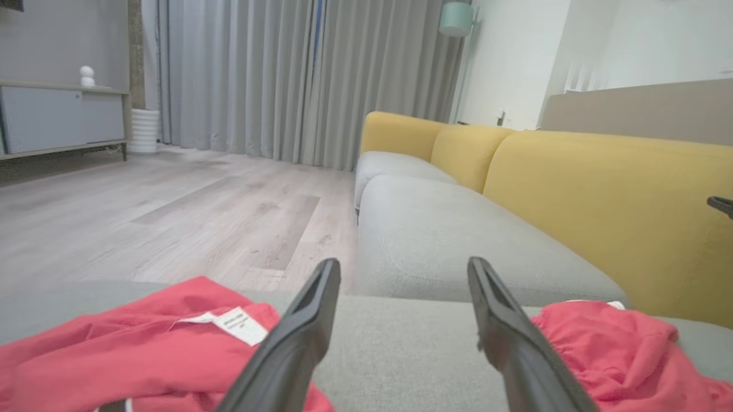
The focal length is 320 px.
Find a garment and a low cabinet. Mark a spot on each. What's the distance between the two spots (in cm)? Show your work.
Garment: at (612, 360), depth ≈ 28.2 cm
Low cabinet: at (51, 115), depth ≈ 159.9 cm
Offset in the image plane ≈ 219.2 cm
Depth offset = 159.9 - 28.2 = 131.7 cm
Straight-line distance = sqrt(offset in the image plane^2 + depth offset^2) = sqrt(219.2^2 + 131.7^2) = 255.7 cm
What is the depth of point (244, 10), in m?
2.927
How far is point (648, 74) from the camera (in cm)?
139.6
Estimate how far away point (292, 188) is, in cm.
235.9
